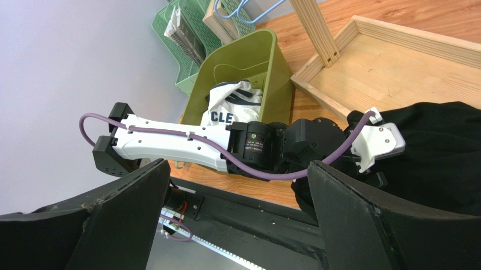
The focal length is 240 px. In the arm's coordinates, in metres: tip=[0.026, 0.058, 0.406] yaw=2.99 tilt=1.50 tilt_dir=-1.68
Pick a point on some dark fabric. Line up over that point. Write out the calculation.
Dark fabric: pixel (433, 174)
Going straight down, the gripper lands at: (370, 251)
Offset right in the image ≈ 0.127 m
Offset up in the image ≈ 0.088 m
Image right, in the arm's axes = (cos(yaw), sin(yaw)) = (cos(2.99), sin(2.99)) = (-0.989, 0.151)
Image up, in the arm's axes = (-sin(yaw), cos(yaw)) = (-0.151, -0.989)
Move = offset right × image right + offset up × image up = 0.127 × (-0.989, 0.151) + 0.088 × (-0.151, -0.989) = (-0.139, -0.068) m
Goal = tip + move = (0.026, 0.058) + (-0.139, -0.068) = (-0.113, -0.010) m
Length of the move = √((-0.139)² + (-0.068)²) = 0.155 m
Lined up to begin with (within 0.02 m)? 0.155 ≥ 0.02, so no
